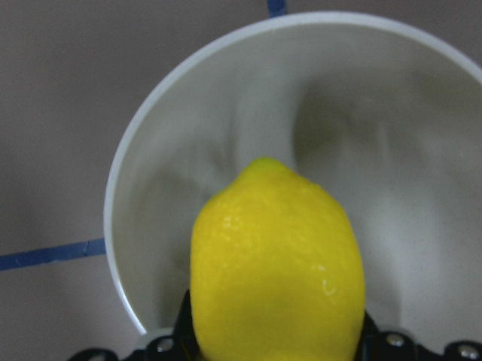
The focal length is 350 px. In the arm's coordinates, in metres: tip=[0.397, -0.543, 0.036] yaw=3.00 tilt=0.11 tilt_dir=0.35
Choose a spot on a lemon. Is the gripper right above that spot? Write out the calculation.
Lemon: pixel (279, 285)
Going straight down, the gripper lands at: (268, 306)
Offset right in the picture ≈ 0.005 m
Offset up in the picture ≈ 0.023 m
Picture right, in the arm's axes = (cos(yaw), sin(yaw)) = (cos(3.00), sin(3.00)) = (-0.990, 0.141)
Picture up, in the arm's axes = (-sin(yaw), cos(yaw)) = (-0.141, -0.990)
Move = offset right × picture right + offset up × picture up = 0.005 × (-0.990, 0.141) + 0.023 × (-0.141, -0.990) = (-0.008, -0.022) m
Goal = tip + move = (0.397, -0.543) + (-0.008, -0.022) = (0.389, -0.565) m
Length of the move = √((-0.008)² + (-0.022)²) = 0.023 m
Lined up (within 0.02 m)? 0.023 ≥ 0.02, so no
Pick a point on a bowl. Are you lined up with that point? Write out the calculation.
Bowl: pixel (365, 103)
Going straight down, the gripper lands at: (268, 306)
Offset right in the picture ≈ 0.052 m
Offset up in the picture ≈ 0.092 m
Picture right, in the arm's axes = (cos(yaw), sin(yaw)) = (cos(3.00), sin(3.00)) = (-0.990, 0.141)
Picture up, in the arm's axes = (-sin(yaw), cos(yaw)) = (-0.141, -0.990)
Move = offset right × picture right + offset up × picture up = 0.052 × (-0.990, 0.141) + 0.092 × (-0.141, -0.990) = (-0.064, -0.084) m
Goal = tip + move = (0.397, -0.543) + (-0.064, -0.084) = (0.333, -0.627) m
Length of the move = √((-0.064)² + (-0.084)²) = 0.106 m
Lined up (within 0.02 m)? 0.106 ≥ 0.02, so no
